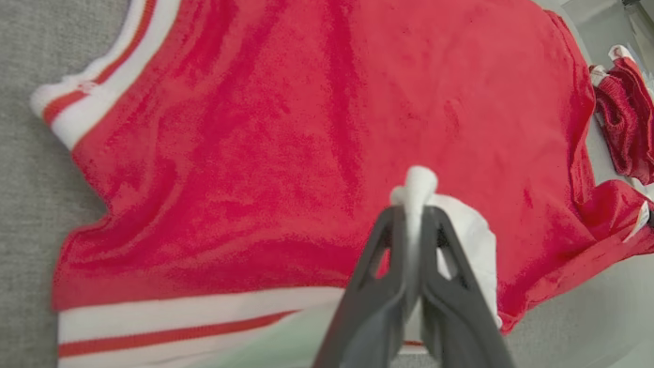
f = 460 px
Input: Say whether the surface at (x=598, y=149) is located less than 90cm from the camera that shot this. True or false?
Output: true
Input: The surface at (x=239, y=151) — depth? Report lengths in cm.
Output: around 17.2cm
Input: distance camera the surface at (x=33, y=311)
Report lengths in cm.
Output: around 12.7cm
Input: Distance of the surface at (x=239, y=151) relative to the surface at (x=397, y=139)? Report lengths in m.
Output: around 0.087m
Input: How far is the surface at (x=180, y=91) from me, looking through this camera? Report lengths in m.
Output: around 0.161m
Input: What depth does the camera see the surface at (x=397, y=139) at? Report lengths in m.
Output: around 0.228m
